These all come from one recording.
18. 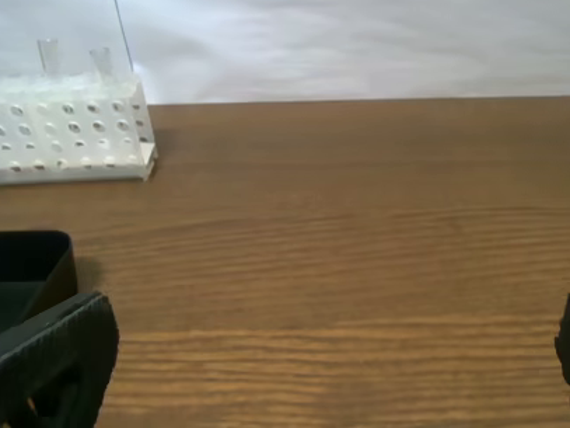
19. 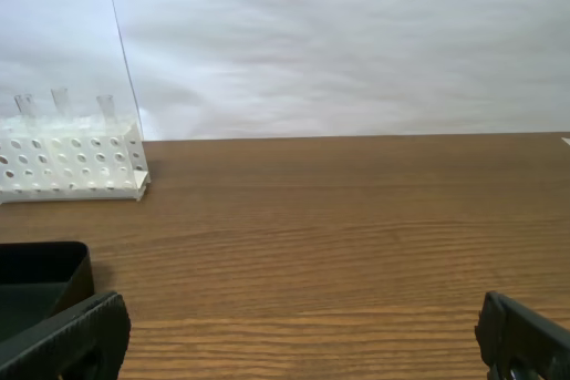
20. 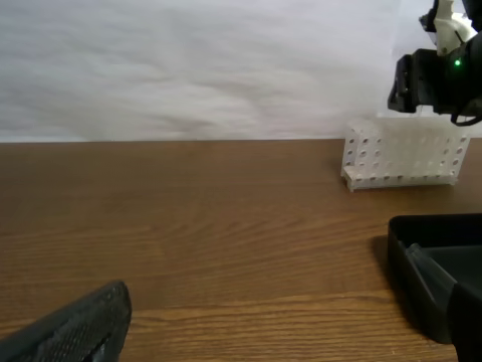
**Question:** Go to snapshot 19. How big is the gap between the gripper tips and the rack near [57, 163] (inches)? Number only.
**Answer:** 17.3

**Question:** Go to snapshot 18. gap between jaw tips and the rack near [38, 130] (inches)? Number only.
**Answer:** 17.1

